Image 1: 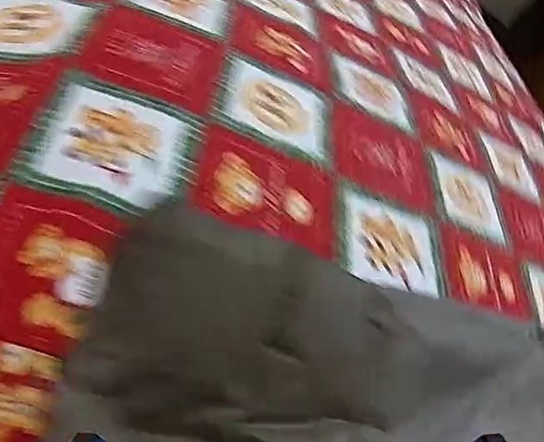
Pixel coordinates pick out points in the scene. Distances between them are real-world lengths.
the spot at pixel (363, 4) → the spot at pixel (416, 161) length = 29.5 cm
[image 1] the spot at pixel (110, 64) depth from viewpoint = 34.0 cm
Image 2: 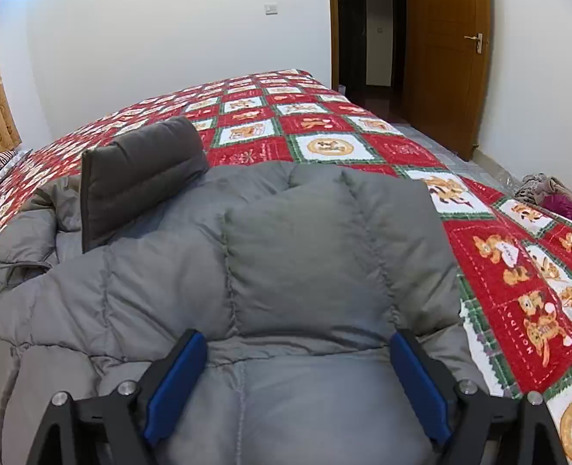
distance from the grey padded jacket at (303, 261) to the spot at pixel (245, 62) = 200.0 cm
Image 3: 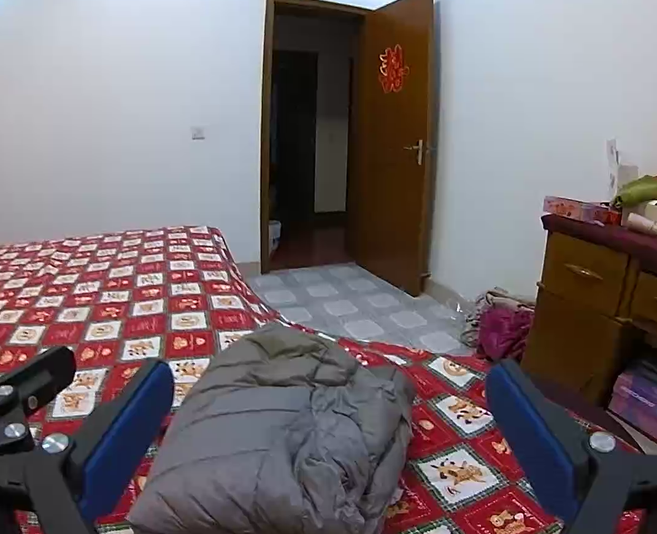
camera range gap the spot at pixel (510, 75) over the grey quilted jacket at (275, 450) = 119.6 cm
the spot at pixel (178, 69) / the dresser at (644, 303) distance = 261.8 cm
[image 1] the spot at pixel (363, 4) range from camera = 63.5 cm
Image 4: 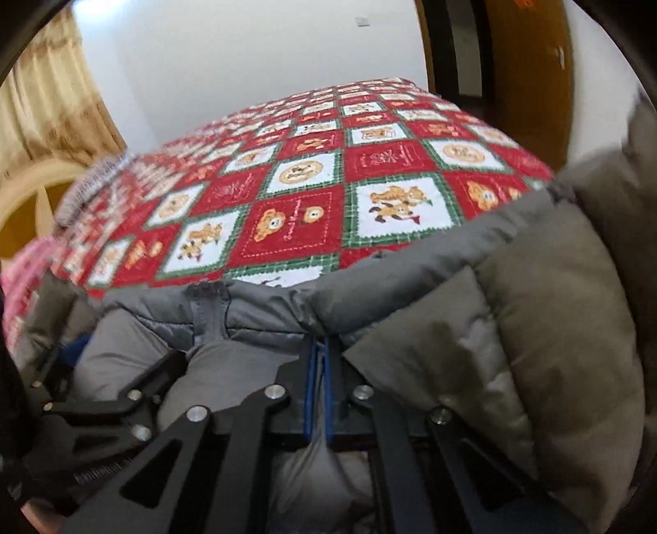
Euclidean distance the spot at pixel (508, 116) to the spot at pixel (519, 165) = 224.9 cm
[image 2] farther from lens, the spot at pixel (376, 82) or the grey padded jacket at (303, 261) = the spot at pixel (376, 82)
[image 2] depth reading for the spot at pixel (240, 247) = 11.8 cm
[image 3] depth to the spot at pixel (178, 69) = 207.2 cm
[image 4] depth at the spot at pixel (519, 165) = 22.2 cm
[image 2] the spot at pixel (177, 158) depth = 16.7 cm
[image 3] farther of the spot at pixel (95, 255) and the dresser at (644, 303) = the spot at pixel (95, 255)
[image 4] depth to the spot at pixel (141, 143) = 152.5 cm
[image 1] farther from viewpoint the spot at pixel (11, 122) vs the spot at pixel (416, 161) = the spot at pixel (416, 161)
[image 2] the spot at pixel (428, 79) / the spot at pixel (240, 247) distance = 234.8 cm
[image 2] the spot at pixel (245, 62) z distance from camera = 164.0 cm
